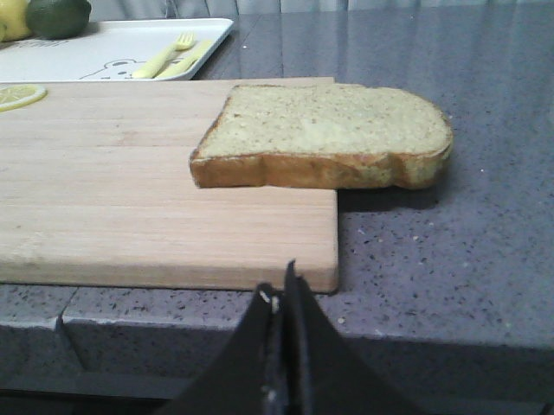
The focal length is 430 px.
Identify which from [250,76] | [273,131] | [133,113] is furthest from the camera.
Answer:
[250,76]

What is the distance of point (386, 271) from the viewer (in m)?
0.195

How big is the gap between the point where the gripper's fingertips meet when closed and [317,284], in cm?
7.0

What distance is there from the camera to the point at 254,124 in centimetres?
26.3

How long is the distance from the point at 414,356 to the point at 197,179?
0.448 feet

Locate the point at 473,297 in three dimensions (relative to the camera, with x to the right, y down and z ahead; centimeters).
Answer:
(8.3, 4.2, 18.0)

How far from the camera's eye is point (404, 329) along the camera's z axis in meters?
0.168

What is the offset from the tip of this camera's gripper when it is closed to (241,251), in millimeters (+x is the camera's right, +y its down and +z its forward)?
(-18, -8, 75)

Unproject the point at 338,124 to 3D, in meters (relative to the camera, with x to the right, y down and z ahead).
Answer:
(0.039, -0.044, 0.257)

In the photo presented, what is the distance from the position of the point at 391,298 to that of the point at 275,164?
0.090 metres

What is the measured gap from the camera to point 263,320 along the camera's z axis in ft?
0.297

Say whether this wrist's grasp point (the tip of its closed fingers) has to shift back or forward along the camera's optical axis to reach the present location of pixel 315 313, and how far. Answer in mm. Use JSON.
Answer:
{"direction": "back", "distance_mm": 23}

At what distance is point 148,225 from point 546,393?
0.187 meters

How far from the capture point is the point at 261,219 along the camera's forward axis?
211 mm

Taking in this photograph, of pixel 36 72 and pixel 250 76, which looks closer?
pixel 250 76

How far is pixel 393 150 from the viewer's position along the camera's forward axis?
0.740 ft

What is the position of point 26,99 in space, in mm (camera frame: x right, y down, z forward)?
(-207, -82, 360)

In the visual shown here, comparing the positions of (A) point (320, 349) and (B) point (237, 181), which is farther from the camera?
(B) point (237, 181)

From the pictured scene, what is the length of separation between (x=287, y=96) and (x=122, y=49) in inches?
13.18

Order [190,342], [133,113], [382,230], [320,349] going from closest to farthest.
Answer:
1. [320,349]
2. [190,342]
3. [382,230]
4. [133,113]

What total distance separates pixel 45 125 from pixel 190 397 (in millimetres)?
311

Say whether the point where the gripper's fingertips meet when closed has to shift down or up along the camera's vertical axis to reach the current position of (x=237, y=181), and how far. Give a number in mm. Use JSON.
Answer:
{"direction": "up", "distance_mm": 40}

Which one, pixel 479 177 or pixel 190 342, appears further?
pixel 479 177

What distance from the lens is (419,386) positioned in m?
0.176

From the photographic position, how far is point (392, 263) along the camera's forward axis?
0.655 ft

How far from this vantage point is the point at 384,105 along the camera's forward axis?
0.910 ft

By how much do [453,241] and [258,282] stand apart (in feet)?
0.324
